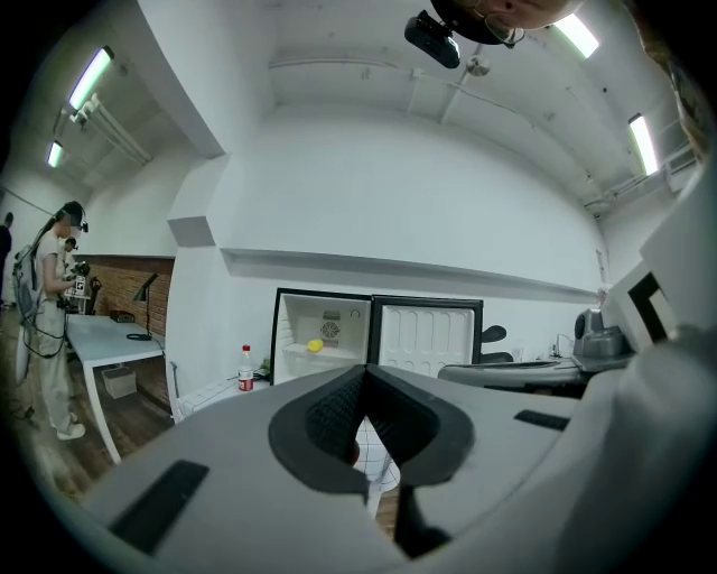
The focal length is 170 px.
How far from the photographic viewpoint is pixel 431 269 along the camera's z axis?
1.03m

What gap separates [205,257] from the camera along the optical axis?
2.700 ft

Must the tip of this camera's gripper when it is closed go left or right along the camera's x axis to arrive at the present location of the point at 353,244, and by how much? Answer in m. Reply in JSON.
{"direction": "left", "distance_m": 0.050}

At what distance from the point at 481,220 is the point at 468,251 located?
303 mm

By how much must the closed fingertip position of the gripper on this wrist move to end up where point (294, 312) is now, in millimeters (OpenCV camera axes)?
(-330, 77, 665)

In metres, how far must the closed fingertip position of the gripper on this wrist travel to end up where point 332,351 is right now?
0.69

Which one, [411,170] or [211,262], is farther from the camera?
[411,170]

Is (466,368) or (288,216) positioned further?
(288,216)

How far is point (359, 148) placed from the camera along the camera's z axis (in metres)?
1.02

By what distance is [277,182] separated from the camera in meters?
0.94

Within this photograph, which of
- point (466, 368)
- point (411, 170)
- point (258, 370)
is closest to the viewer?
point (466, 368)

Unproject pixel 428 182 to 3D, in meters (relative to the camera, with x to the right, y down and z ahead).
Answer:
(0.468, -0.716, 1.023)

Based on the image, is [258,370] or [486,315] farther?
[486,315]

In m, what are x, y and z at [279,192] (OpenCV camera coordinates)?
(-0.517, -0.590, 0.934)

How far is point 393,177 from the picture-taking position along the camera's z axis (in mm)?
1003

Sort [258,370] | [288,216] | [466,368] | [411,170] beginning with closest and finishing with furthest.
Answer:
[466,368] < [258,370] < [288,216] < [411,170]

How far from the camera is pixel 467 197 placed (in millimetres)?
1036

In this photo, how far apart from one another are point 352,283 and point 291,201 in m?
0.63

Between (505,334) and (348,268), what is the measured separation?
3.612 ft

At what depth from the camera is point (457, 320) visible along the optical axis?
533mm

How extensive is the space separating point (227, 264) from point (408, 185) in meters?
1.31

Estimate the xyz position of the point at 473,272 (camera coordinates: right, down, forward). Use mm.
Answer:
(750, -81, 1008)

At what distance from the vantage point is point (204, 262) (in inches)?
32.22

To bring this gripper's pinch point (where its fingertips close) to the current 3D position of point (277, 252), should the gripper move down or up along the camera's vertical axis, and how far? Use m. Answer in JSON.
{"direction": "up", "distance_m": 0.243}

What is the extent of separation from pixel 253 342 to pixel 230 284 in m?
0.42

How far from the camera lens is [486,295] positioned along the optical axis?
1.08m

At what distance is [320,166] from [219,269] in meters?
0.94
